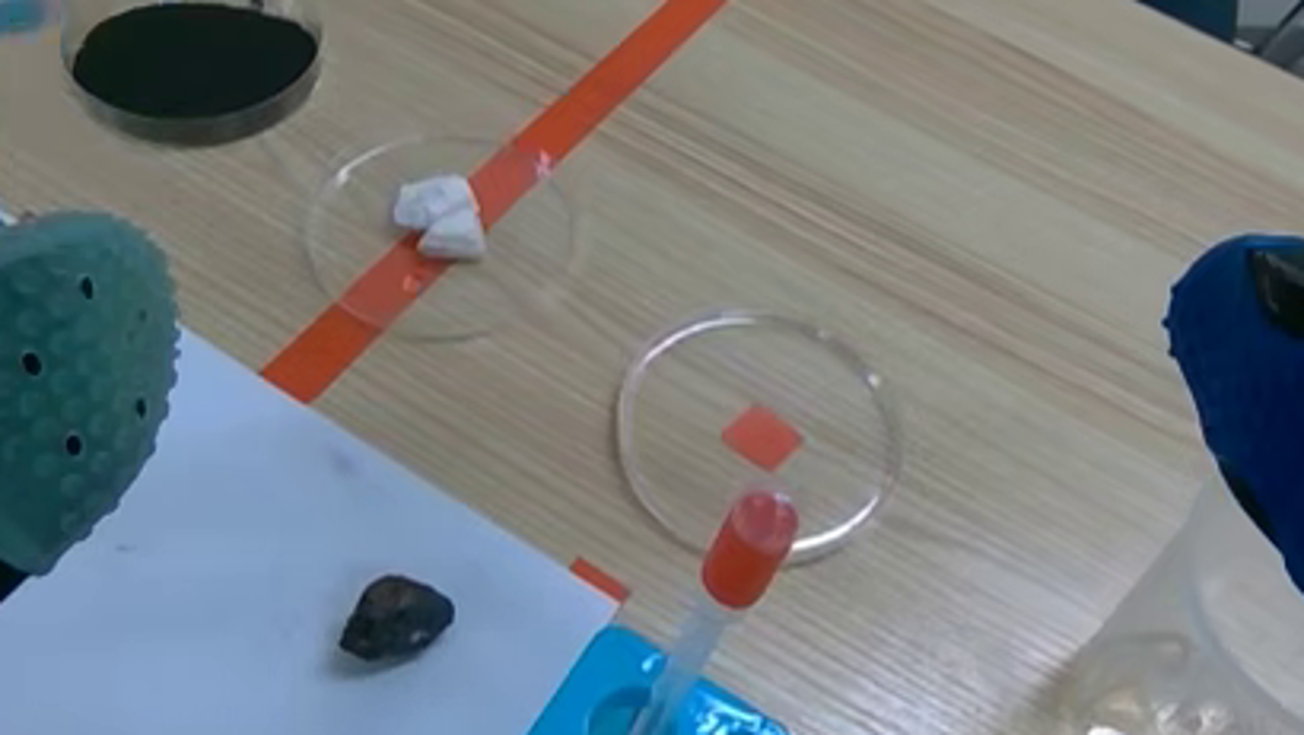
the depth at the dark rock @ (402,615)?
~12.7 inches

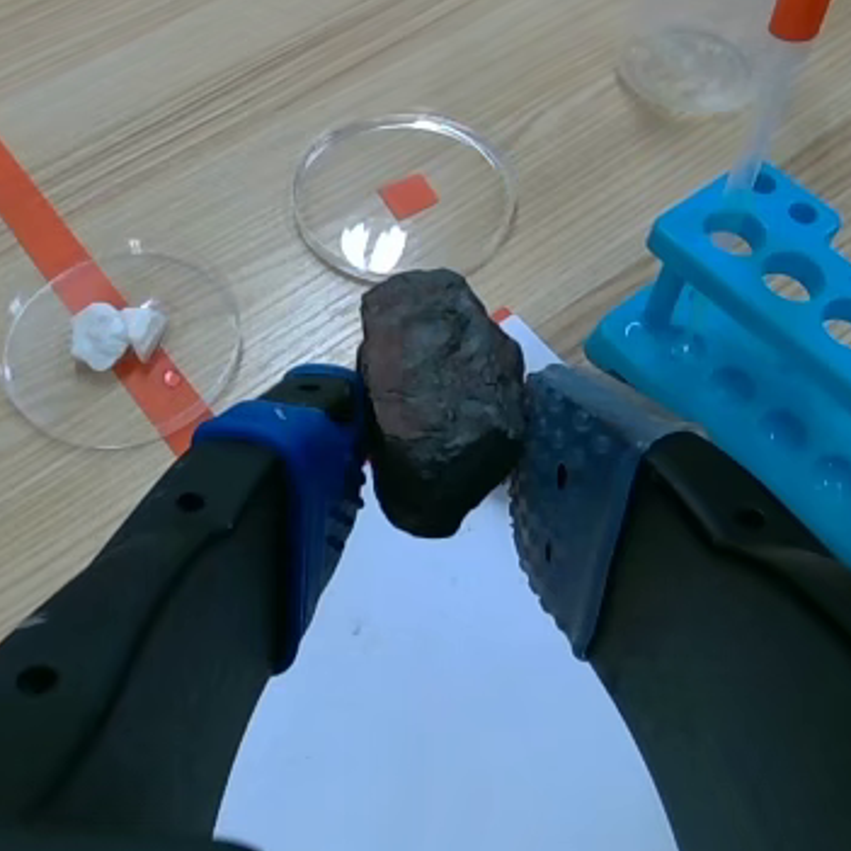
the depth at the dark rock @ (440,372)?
~5.6 inches

